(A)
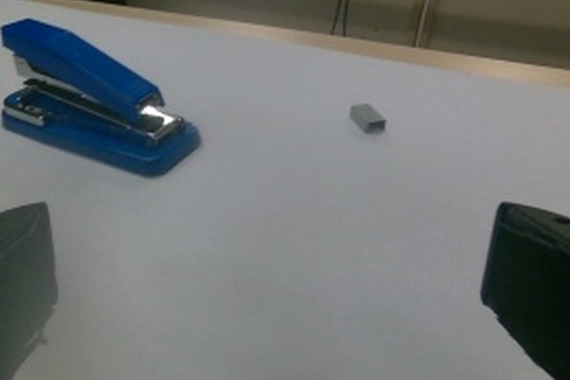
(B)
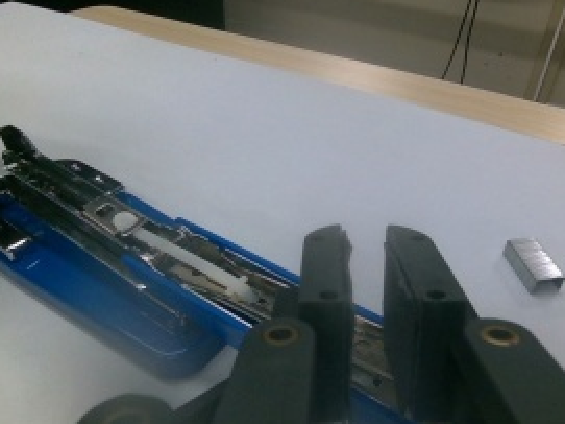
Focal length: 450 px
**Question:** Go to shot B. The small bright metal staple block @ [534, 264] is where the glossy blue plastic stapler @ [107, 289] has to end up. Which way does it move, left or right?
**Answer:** right

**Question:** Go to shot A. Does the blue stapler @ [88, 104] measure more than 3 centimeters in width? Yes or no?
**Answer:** yes

